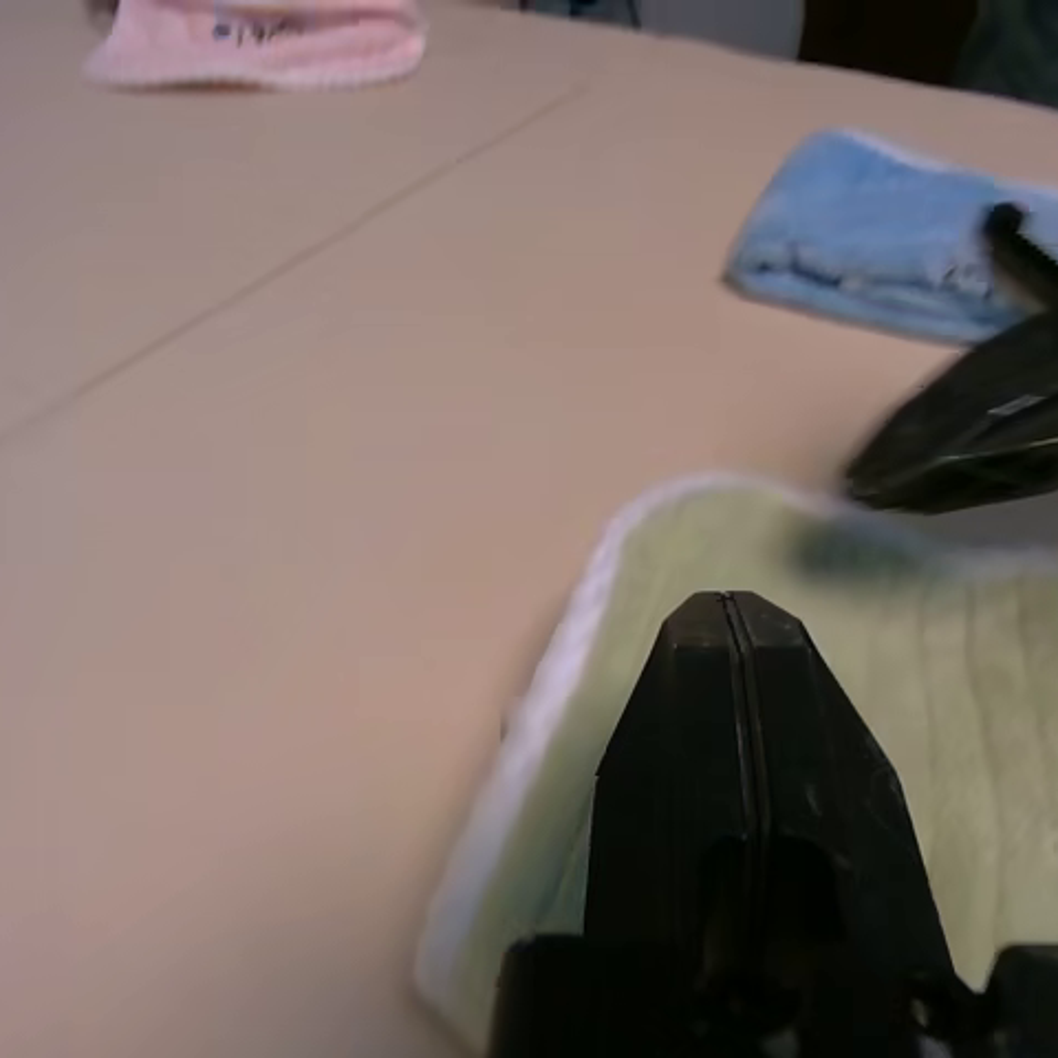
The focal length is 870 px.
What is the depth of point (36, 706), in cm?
23.0
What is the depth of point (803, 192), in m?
0.411
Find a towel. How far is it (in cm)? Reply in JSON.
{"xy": [957, 651], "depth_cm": 24.0}
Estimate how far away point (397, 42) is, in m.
0.606
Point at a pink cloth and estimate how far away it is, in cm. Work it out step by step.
Position in the image: (164, 42)
Edges: (102, 45), (424, 45)
Size in the image = 424 − 102 = 322 px
Physical size ≈ 21.0 cm
Depth = focal length × physical size ÷ size in the image = 870 × 21.0 ÷ 322 = 56.7 cm
